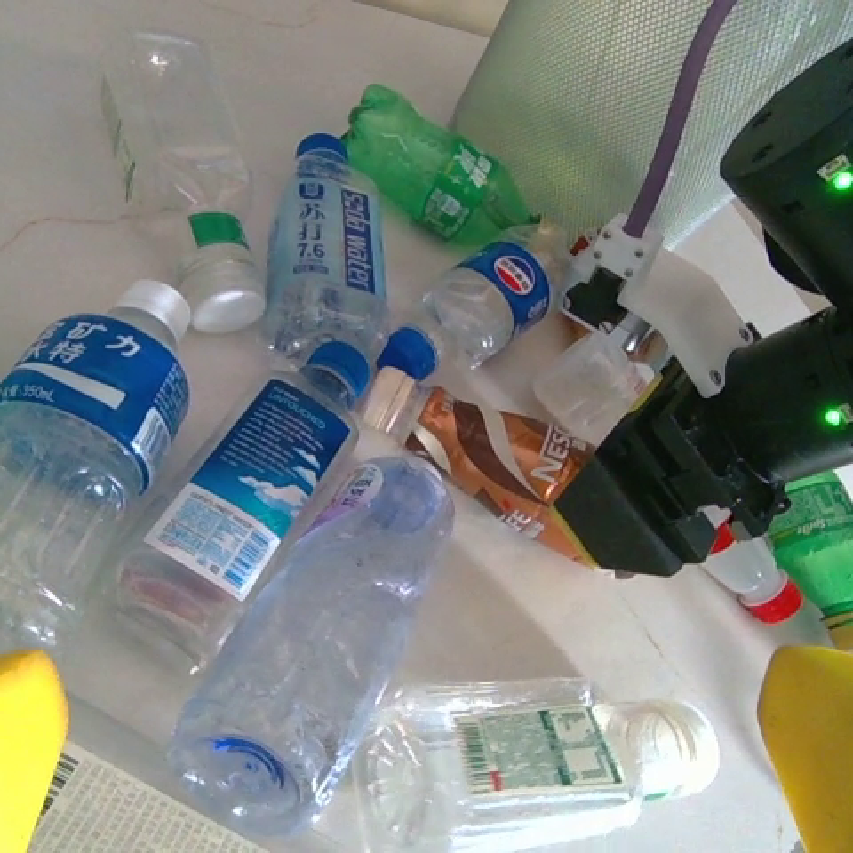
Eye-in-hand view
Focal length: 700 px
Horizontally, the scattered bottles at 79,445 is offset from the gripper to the left.
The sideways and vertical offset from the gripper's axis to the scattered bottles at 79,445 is 4.4 in to the left and 1.5 in down.
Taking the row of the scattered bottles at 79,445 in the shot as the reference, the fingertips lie below it.
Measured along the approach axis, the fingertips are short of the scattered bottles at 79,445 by 5.6 in.
